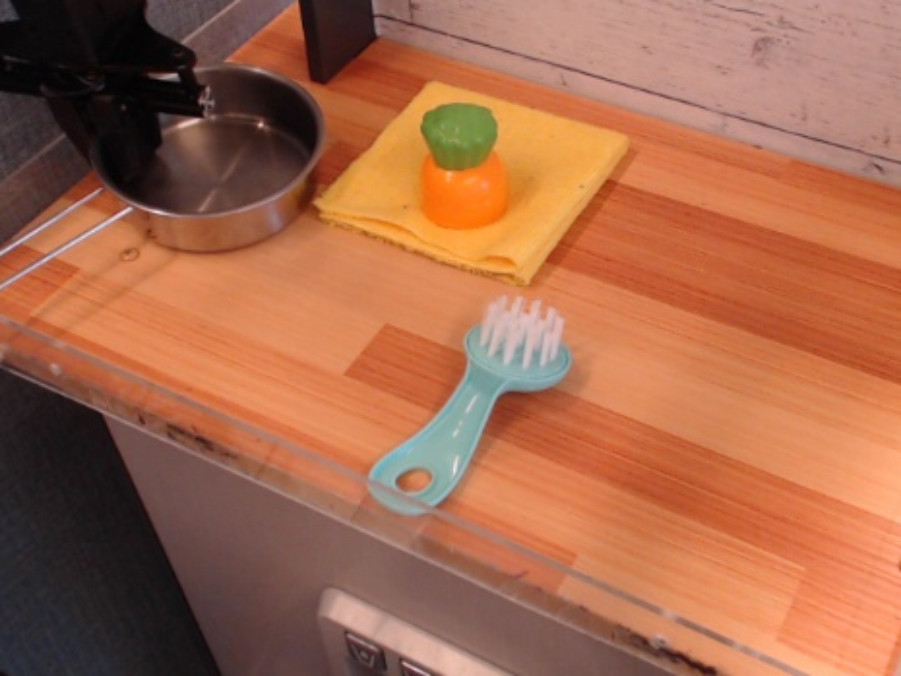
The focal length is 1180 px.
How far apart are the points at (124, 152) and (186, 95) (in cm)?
4.5
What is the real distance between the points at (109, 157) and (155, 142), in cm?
2.2
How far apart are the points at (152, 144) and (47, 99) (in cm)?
5.1
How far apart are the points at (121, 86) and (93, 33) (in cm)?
2.6
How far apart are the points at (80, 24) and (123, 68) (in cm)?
2.4
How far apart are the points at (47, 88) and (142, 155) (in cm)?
4.7
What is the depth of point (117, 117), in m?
0.498
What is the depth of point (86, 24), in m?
0.470
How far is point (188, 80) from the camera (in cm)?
48.9
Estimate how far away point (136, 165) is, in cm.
52.2
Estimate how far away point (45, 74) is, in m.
0.501
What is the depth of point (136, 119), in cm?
50.5
